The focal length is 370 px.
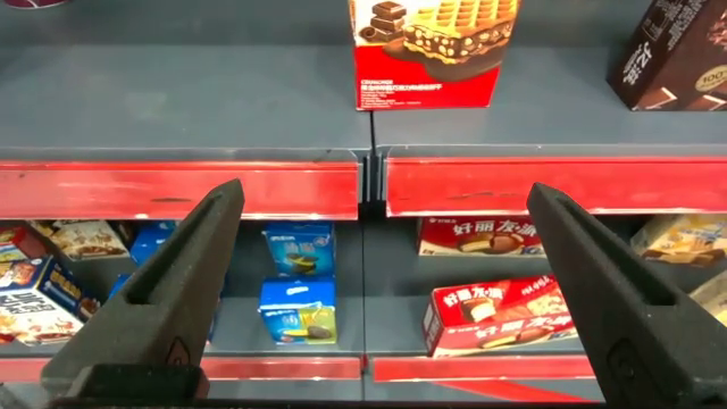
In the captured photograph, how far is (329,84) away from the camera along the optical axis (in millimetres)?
289

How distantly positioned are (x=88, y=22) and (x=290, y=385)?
1.795 feet

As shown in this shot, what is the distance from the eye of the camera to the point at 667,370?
6.6cm

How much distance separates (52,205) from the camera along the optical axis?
253 mm

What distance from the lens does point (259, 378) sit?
0.595 metres

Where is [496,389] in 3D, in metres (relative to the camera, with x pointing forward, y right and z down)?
(0.594, 0.219, 0.298)

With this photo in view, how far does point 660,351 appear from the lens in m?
0.068

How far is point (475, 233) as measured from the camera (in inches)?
24.56

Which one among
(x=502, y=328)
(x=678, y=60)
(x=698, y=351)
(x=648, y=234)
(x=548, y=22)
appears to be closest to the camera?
(x=698, y=351)

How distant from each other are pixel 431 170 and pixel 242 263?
508 millimetres

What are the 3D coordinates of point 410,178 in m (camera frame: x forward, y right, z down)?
(0.240, 0.032, -0.017)

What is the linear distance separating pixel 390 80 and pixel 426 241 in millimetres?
437

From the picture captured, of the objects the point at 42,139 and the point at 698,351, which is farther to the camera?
the point at 42,139

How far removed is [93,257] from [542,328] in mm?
750

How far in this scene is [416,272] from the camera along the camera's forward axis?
0.651m

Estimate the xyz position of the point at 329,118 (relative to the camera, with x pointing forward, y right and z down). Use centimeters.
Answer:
(26.1, -2.2, -6.1)

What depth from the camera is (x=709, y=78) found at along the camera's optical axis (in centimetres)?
24.3

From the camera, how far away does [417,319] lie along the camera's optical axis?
0.599 m

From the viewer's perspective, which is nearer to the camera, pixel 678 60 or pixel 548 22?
pixel 678 60

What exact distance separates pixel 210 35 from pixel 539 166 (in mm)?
304

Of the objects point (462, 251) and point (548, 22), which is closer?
point (548, 22)

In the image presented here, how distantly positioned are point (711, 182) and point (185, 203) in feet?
1.158

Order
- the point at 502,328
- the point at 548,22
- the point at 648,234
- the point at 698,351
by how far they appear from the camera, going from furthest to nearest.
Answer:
the point at 648,234 → the point at 502,328 → the point at 548,22 → the point at 698,351
